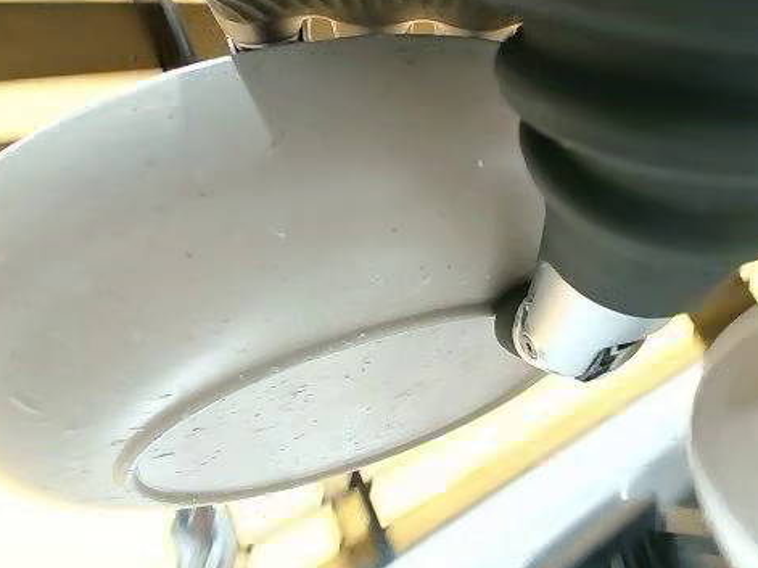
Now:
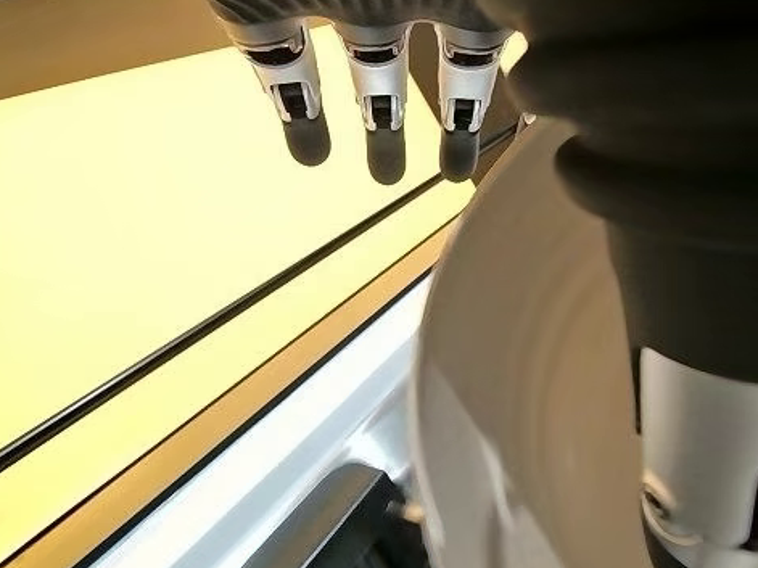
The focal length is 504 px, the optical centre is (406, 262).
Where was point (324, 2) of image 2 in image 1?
on the gripper
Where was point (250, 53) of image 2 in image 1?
on the gripper
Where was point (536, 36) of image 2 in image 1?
on the gripper
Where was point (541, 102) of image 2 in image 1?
on the gripper
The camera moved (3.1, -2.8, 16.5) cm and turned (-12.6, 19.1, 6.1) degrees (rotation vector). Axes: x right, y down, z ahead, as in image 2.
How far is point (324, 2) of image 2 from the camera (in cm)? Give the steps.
In image 1: it moves with the camera, so can't triangulate
Depth ≈ 9.0 cm
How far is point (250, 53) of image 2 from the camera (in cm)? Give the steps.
In image 1: it moves with the camera, so can't triangulate
Depth ≈ 12.2 cm
